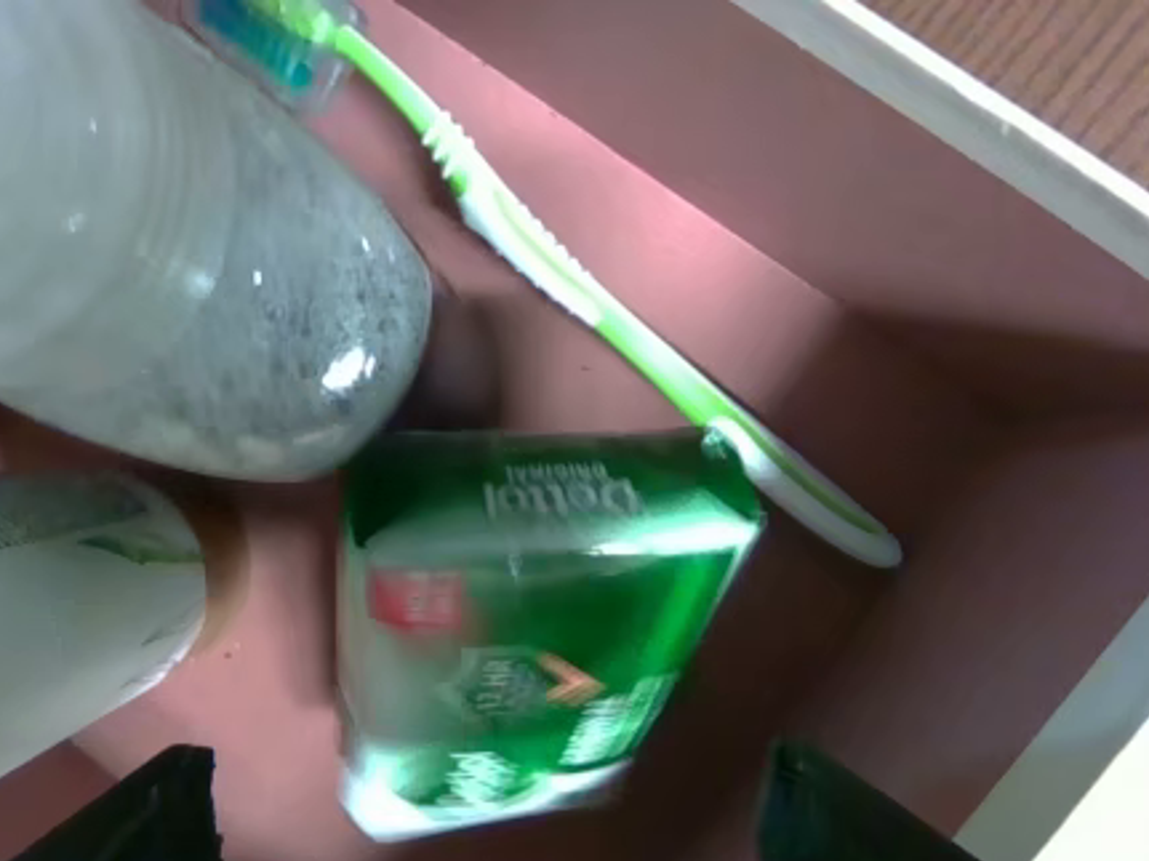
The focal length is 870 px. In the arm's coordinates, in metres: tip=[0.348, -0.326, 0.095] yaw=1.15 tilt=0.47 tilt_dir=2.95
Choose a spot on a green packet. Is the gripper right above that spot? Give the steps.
Green packet: at (547, 550)
Where the gripper would land: (514, 631)
Offset right in the picture ≈ 0.009 m
Offset up in the picture ≈ 0.024 m
Picture right, in the arm's axes = (cos(yaw), sin(yaw)) = (cos(1.15), sin(1.15)) = (0.408, 0.913)
Picture up, in the arm's axes = (-sin(yaw), cos(yaw)) = (-0.913, 0.408)
Move = offset right × picture right + offset up × picture up = 0.009 × (0.408, 0.913) + 0.024 × (-0.913, 0.408) = (-0.018, 0.018) m
Goal = tip + move = (0.348, -0.326) + (-0.018, 0.018) = (0.330, -0.308) m
Distance to move = √((-0.018)² + 0.018²) = 0.025 m
Lined up (within 0.02 m)? 0.025 ≥ 0.02, so no
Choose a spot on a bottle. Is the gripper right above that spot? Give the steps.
Bottle: at (25, 198)
Where the gripper would land: (514, 631)
Offset right in the picture ≈ -0.036 m
Offset up in the picture ≈ 0.057 m
Picture right, in the arm's axes = (cos(yaw), sin(yaw)) = (cos(1.15), sin(1.15)) = (0.408, 0.913)
Picture up, in the arm's axes = (-sin(yaw), cos(yaw)) = (-0.913, 0.408)
Move = offset right × picture right + offset up × picture up = -0.036 × (0.408, 0.913) + 0.057 × (-0.913, 0.408) = (-0.067, -0.010) m
Goal = tip + move = (0.348, -0.326) + (-0.067, -0.010) = (0.281, -0.336) m
Distance to move = √((-0.067)² + (-0.010)²) = 0.068 m
Lined up (within 0.02 m)? 0.068 ≥ 0.02, so no
